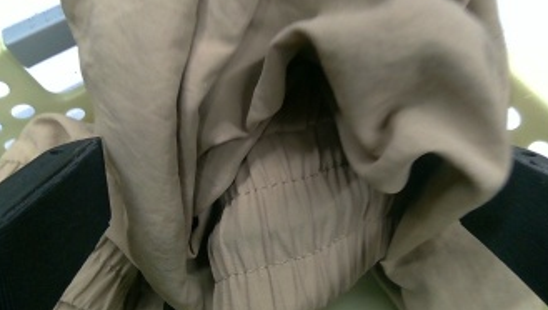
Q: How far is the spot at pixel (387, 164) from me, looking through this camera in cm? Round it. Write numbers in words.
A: six centimetres
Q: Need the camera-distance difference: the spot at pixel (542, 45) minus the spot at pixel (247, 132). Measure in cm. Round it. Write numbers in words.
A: fourteen centimetres
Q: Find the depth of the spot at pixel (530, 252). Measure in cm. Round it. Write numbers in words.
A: eight centimetres
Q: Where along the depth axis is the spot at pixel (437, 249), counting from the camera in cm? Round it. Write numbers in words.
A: ten centimetres
